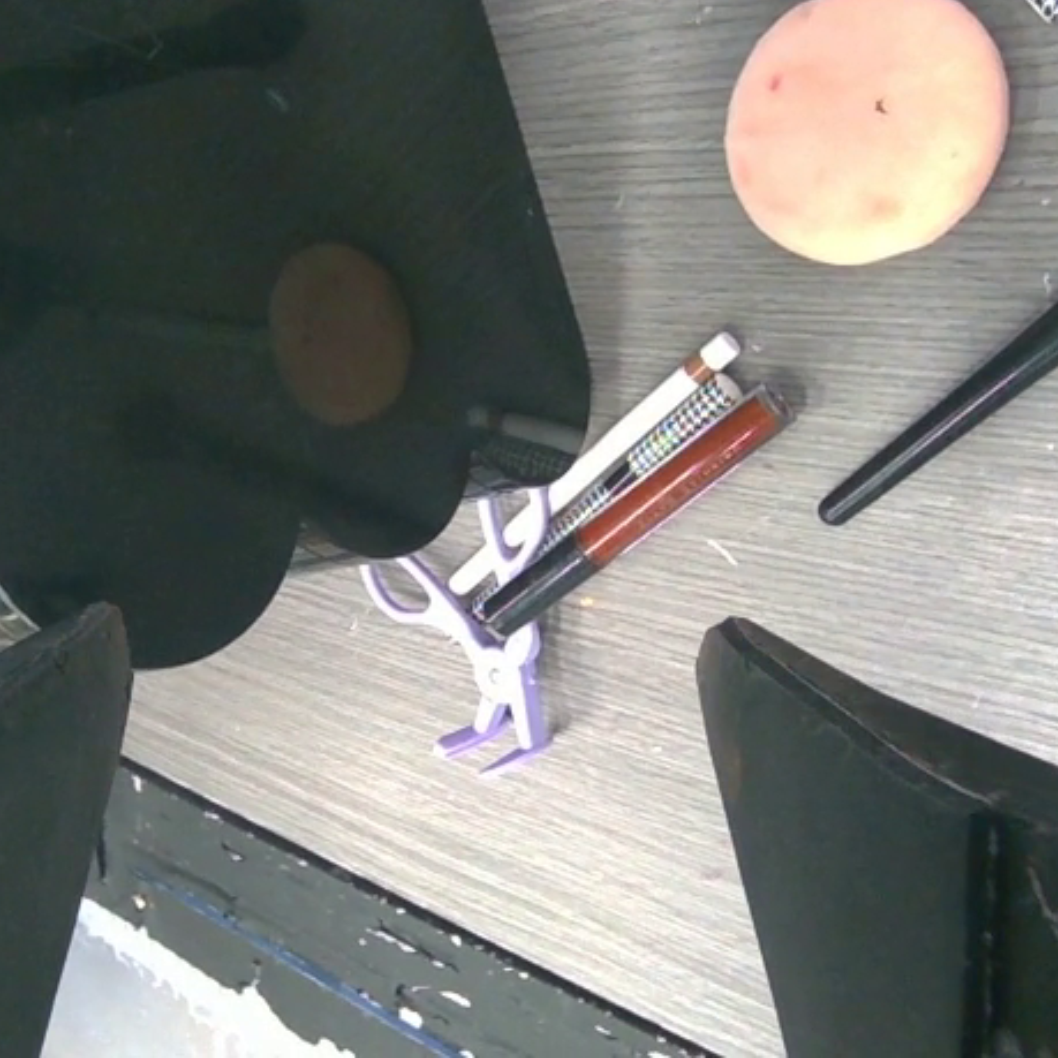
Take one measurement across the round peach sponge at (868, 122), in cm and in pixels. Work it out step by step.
Actual span ≈ 5.8 cm
Opposite edges: (727, 122), (1006, 122)
Span in pixels = 1006 - 727 = 279 px
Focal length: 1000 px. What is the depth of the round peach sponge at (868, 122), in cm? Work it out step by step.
Distance = focal length · actual span / span in pixels = 1000 · 5.8 / 279 = 20.8 cm
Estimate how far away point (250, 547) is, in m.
0.182
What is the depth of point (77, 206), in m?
0.164
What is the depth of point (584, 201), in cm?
27.1
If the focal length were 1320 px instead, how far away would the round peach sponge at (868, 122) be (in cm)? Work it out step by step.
Distance = focal length · actual span / span in pixels = 1320 · 5.8 / 279 = 27.4 cm
